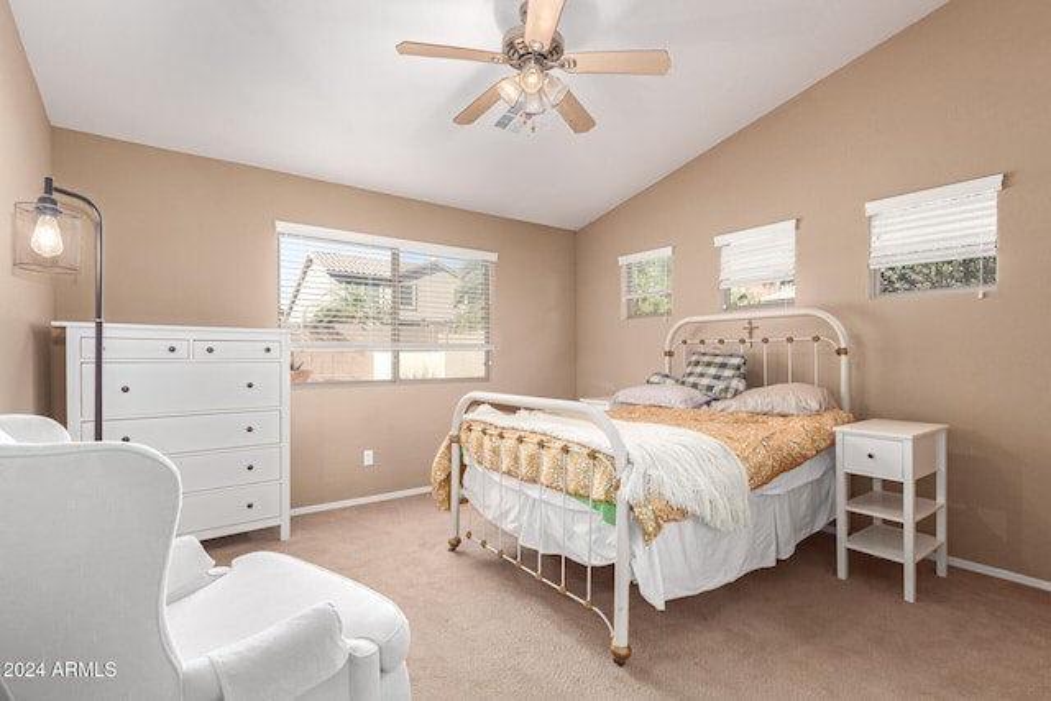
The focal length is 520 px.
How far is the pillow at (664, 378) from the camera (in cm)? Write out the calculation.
Endpoints: (646, 379), (679, 379)
Actual size ≈ 25.3 cm
Size in pixels = 679 − 646 = 33 px
Distance = focal length × actual size ÷ size in pixels = 520 × 25.3 ÷ 33 = 398.7 cm
